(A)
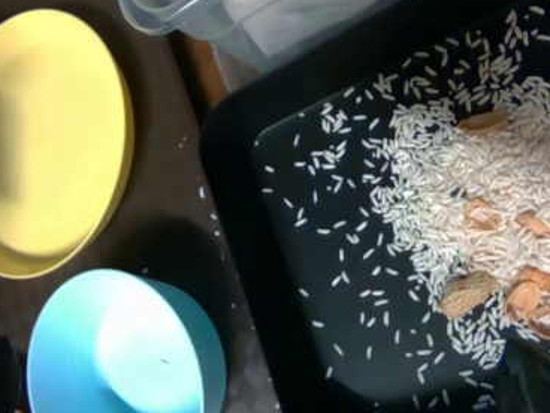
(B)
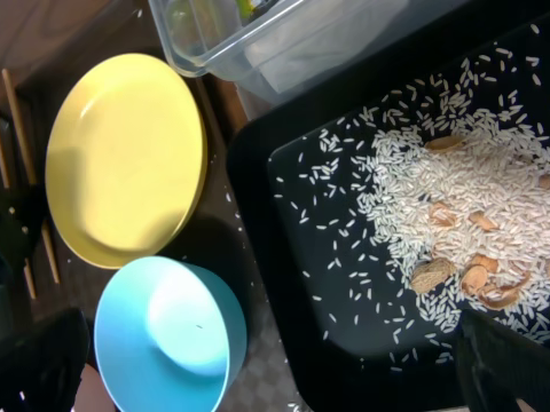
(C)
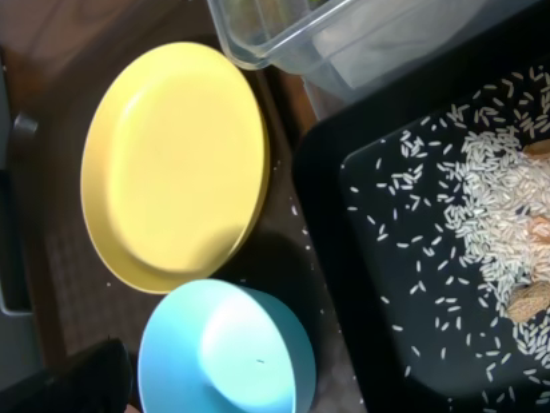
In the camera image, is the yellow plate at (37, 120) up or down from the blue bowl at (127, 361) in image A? Up.
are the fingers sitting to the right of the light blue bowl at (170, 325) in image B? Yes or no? Yes.
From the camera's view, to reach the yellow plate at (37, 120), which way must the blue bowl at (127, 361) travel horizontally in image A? Left.
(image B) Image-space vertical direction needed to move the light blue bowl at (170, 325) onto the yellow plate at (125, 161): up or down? Up.
